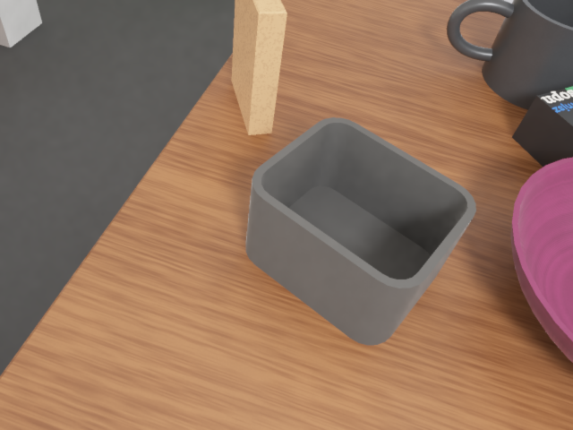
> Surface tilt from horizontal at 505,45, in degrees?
89°.
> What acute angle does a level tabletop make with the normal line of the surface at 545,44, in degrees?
0°.
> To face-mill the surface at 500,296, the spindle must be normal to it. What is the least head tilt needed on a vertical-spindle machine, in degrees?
0°.
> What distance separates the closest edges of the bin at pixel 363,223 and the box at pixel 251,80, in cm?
5.1 cm.
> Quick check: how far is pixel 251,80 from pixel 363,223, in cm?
10.9 cm.
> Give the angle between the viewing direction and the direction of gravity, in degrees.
40°.
